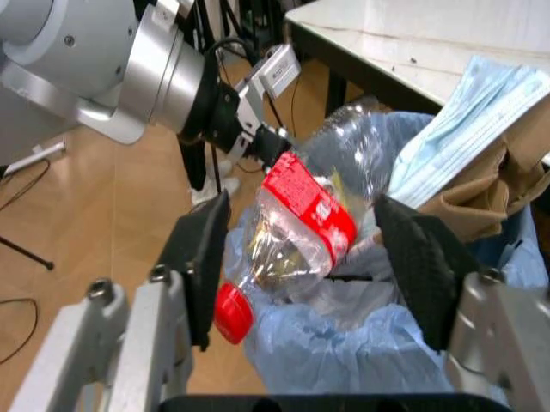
- nearer to lens (the surface at (192, 82) / the crushed red-labelled bottle at (300, 207)): The crushed red-labelled bottle at (300, 207)
- Euclidean distance the crushed red-labelled bottle at (300, 207) to the surface at (192, 82): 130 mm
- the surface at (18, 287) camera range: 1464 mm
- the surface at (126, 106) range from camera: 244 mm
- the surface at (538, 47) camera distance: 341 mm
